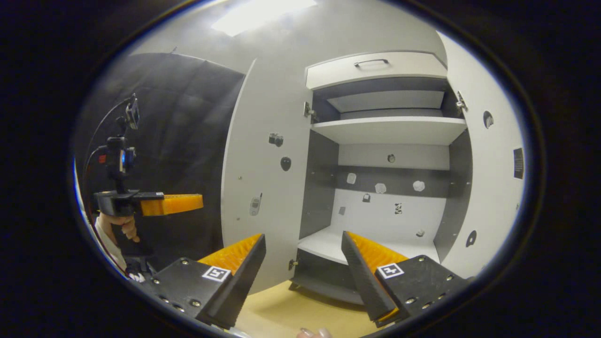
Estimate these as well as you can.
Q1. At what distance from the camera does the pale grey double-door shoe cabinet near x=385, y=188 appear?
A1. The camera is 57.1cm from the pale grey double-door shoe cabinet near x=385, y=188.

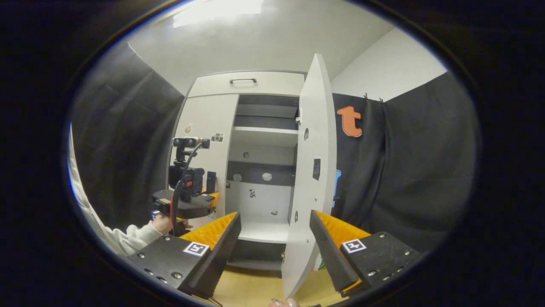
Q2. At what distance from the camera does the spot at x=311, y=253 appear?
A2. The camera is 16.1cm from the spot at x=311, y=253.

